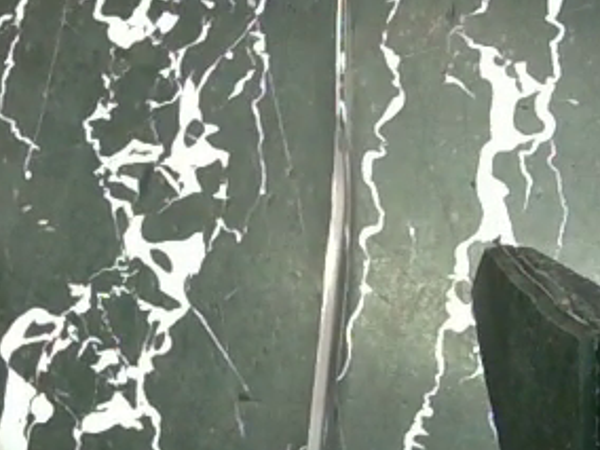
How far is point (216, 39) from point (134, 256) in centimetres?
7.8

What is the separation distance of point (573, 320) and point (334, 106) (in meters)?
0.192

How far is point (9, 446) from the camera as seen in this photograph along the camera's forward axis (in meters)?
0.287

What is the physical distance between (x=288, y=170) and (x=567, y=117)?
0.088m

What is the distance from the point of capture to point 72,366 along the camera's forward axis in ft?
0.949

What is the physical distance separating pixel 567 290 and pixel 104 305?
0.198 meters

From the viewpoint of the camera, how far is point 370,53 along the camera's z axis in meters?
0.297

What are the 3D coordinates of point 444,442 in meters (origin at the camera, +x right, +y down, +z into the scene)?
(0.041, 0.062, 0.271)

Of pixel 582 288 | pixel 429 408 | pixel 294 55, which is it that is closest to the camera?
pixel 582 288

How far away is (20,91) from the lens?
0.310 meters

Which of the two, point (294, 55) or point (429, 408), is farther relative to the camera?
point (294, 55)

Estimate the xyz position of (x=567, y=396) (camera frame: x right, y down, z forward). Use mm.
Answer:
(32, 20, 113)

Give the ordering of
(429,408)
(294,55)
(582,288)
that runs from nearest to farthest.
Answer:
(582,288) → (429,408) → (294,55)

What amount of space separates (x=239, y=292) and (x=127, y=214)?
0.149 ft

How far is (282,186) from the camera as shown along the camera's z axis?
292 millimetres

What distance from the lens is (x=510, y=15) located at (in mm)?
293

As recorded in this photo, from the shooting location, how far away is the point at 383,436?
0.898 feet

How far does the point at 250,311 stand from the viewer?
0.286 metres

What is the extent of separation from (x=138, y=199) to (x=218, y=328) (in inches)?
1.96

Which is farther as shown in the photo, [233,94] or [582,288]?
[233,94]

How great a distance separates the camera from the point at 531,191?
282 mm

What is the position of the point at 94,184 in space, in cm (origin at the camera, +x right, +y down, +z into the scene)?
(-6.8, -1.3, 30.0)
